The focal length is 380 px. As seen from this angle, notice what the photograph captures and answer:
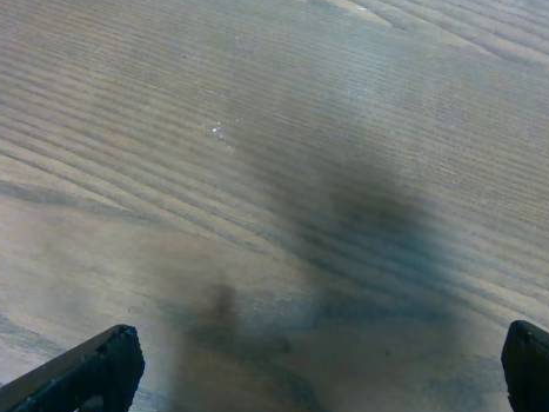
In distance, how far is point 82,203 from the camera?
197mm

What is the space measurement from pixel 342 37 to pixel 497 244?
0.161 metres

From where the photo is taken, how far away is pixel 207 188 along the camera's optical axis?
19.9cm

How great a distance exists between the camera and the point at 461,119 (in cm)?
21.9

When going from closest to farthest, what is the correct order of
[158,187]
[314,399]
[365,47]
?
[314,399] → [158,187] → [365,47]

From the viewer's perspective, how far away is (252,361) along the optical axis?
163 millimetres

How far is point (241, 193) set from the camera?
0.198 metres

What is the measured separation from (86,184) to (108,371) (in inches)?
5.43

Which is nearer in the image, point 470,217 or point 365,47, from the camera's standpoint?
point 470,217

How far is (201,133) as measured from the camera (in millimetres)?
214

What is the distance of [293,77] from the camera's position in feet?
0.764

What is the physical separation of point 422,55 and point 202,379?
8.93 inches

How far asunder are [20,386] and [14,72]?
223 millimetres

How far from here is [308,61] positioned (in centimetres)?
23.8

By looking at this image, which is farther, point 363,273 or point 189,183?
point 189,183

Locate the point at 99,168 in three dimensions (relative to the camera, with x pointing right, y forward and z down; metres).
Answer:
(-0.089, 0.205, -0.019)

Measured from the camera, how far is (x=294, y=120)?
21.8 cm

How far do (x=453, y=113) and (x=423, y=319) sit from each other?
126 millimetres

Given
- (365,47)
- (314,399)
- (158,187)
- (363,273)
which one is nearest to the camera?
(314,399)

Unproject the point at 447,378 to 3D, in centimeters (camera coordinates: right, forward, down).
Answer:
(7.5, 15.9, 7.5)

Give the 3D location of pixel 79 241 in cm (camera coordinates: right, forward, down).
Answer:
(-9.1, 18.8, 1.7)

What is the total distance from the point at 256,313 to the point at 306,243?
41mm

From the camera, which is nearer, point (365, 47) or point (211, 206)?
point (211, 206)
